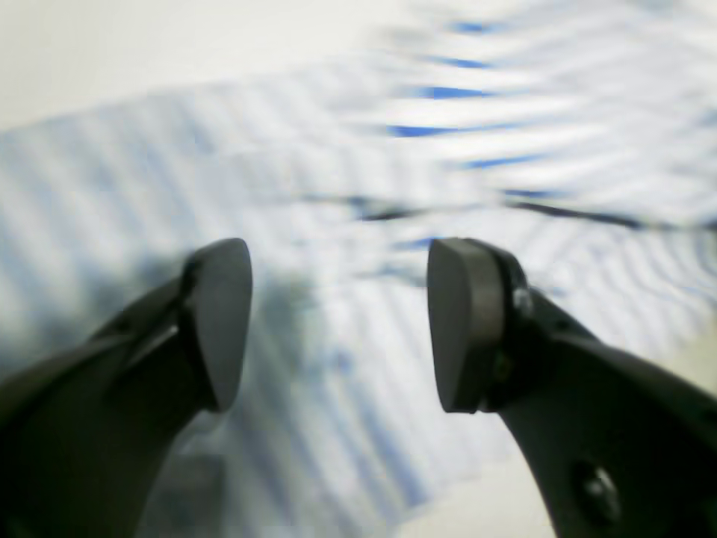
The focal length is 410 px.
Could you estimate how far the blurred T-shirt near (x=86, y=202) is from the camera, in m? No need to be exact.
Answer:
0.14 m
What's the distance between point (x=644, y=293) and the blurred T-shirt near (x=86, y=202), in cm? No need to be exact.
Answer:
25 cm
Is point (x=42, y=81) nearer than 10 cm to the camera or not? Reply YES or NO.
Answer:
NO
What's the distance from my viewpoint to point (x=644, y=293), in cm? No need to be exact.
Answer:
21 cm
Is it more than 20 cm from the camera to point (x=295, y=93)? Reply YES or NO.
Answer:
NO
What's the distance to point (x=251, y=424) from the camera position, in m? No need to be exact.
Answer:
0.15 m
